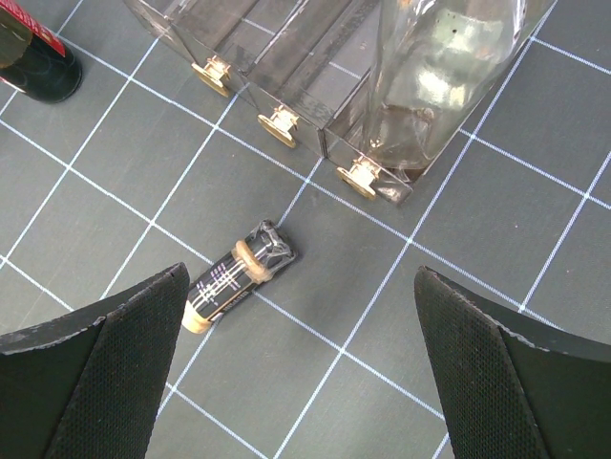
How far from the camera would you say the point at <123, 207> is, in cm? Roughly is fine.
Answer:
approximately 35 centimeters
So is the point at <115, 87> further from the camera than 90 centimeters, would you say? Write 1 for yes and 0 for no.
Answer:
0
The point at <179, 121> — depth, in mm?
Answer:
approximately 362 millimeters
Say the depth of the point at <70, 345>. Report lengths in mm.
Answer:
approximately 75 millimeters
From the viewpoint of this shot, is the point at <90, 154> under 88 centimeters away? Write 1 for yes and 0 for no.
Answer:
1
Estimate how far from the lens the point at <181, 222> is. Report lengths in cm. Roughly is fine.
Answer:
approximately 35 centimeters
